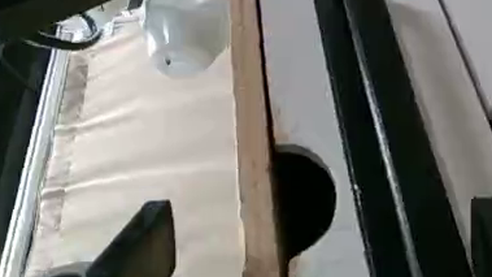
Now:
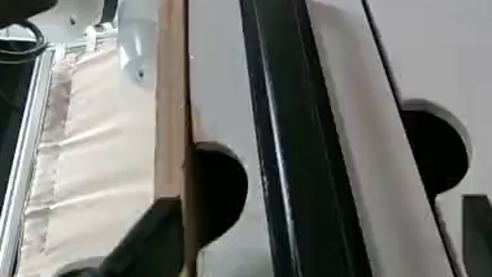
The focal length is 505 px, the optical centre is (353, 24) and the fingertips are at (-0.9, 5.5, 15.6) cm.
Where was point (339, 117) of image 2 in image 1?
[428, 123]
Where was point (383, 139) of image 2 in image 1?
[474, 148]
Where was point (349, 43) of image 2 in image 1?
[431, 46]
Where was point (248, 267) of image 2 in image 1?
out of view
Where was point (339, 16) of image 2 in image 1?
[417, 17]
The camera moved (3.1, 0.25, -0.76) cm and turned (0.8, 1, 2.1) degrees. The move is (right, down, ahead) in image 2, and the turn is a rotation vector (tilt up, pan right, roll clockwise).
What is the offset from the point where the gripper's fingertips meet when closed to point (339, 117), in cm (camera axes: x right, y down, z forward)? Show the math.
Same point in image 1: (428, 123)
Lens distortion: small
Corrected for the turn = (428, 123) rotated by (-0.8, -1, -2.1) degrees = (423, 127)
Shift in x = 423 - 339 = 84 px
Pixels from centre = 423 - 353 = 70 px
Depth = (focal length · move right - pixels from centre · move ahead) / shift = (505 · 3.1 - 70 · (-0.76)) / 84 = (1565.5 - (-53.2)) / 84 = 1618.7 / 84 = 19.3 cm
Right of the camera = (x - centre x) · depth / focal length = (339 - 353) · 19.3 / 505 = -0.5 cm
Down from the camera = (y - centre y) · depth / focal length = (117 - 24) · 19.3 / 505 = 3.6 cm
Offset = (right, down, depth) - fingertips = (-0.5, 3.6, 19.3) - (-0.9, 5.5, 15.6) = (0.4, -1.9, 3.7) cm
Between the fingers? no
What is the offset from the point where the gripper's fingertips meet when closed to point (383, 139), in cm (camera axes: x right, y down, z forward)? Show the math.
Same point in image 1: (474, 148)
Lens distortion: small
Corrected for the turn = (474, 148) rotated by (-0.8, -1, -2.1) degrees = (470, 151)
Shift in x = 470 - 383 = 87 px
Pixels from centre = 470 - 353 = 117 px
Depth = (focal length · move right - pixels from centre · move ahead) / shift = (505 · 3.1 - 117 · (-0.76)) / 87 = (1565.5 - (-88.92)) / 87 = 1654.42 / 87 = 19.0 cm
Right of the camera = (x - centre x) · depth / focal length = (383 - 353) · 19.0 / 505 = 1.1 cm
Down from the camera = (y - centre y) · depth / focal length = (139 - 24) · 19.0 / 505 = 4.3 cm
Offset = (right, down, depth) - fingertips = (1.1, 4.3, 19.0) - (-0.9, 5.5, 15.6) = (2.0, -1.2, 3.4) cm
Between the fingers? no
